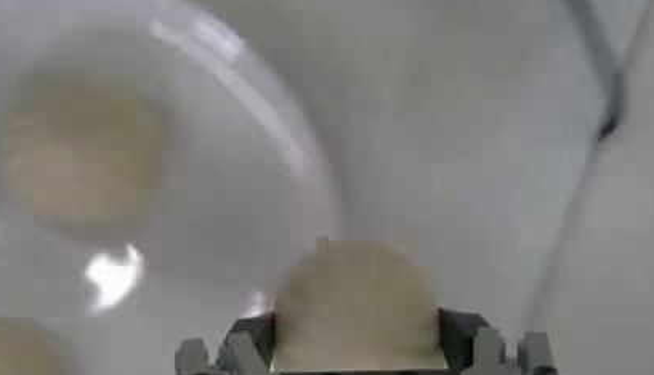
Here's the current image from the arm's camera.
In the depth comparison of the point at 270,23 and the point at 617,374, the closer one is the point at 270,23.
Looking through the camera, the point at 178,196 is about 317 millimeters away.
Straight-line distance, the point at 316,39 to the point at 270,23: 31 millimeters.
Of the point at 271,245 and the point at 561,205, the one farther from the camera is the point at 561,205.
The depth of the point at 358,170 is 354 millimeters.
